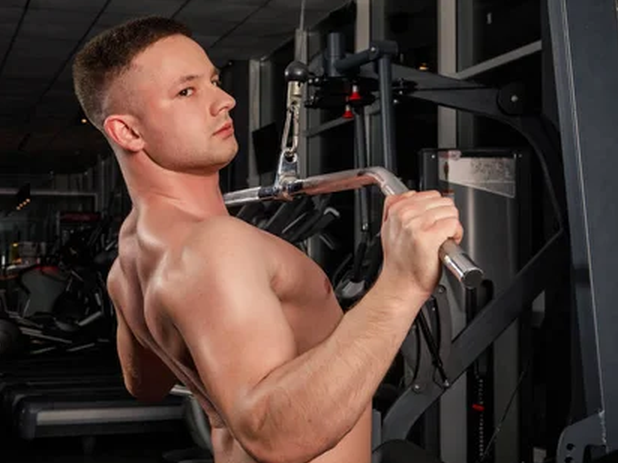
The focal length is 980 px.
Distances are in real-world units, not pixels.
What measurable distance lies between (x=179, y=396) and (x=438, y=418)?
1600 mm

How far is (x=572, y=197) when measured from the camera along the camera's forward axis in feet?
6.32

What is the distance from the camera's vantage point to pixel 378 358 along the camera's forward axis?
3.66ft

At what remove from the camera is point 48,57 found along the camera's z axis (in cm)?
818

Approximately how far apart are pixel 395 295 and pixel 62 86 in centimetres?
877

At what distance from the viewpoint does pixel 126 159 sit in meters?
1.40

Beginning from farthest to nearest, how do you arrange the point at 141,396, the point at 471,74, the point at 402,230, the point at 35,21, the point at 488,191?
the point at 35,21 → the point at 471,74 → the point at 488,191 → the point at 141,396 → the point at 402,230

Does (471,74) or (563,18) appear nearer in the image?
(563,18)

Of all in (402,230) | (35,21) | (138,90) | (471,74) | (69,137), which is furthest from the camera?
(69,137)

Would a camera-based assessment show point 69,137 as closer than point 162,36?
No

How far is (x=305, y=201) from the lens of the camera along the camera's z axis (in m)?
4.85

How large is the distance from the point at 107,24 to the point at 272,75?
5.61ft

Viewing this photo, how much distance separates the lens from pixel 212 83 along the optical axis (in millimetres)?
1363

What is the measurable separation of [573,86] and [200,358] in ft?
3.34

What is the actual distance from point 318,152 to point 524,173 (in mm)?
3567

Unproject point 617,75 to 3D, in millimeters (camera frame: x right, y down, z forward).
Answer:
(576, -292, 1865)

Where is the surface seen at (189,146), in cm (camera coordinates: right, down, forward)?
(-16, -12, 134)

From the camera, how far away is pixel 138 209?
55.4 inches

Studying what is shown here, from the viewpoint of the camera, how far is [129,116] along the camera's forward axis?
52.9 inches

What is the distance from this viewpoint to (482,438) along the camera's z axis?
3727 millimetres

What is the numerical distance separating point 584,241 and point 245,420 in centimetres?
103

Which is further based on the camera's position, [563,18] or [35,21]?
[35,21]

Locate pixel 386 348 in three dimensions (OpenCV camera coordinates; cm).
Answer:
(9, 13, 112)
